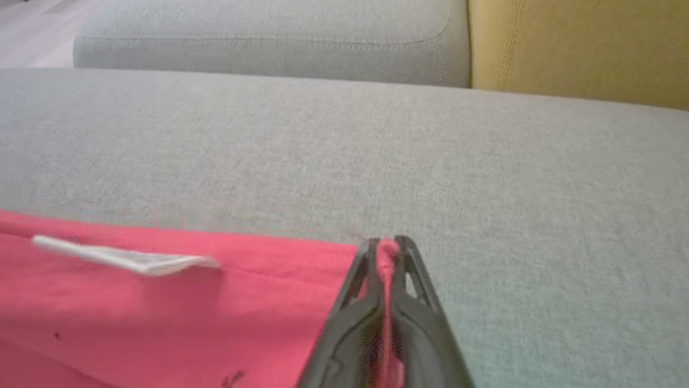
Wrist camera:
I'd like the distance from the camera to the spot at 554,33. Depth: 14.9 in.
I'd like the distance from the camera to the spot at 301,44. Depth: 19.7 in.
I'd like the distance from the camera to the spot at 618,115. Depth: 11.5 in.
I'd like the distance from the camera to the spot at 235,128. Depth: 11.3 in.
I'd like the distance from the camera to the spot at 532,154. Depth: 9.7 in.
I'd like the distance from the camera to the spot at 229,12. Depth: 21.0 in.
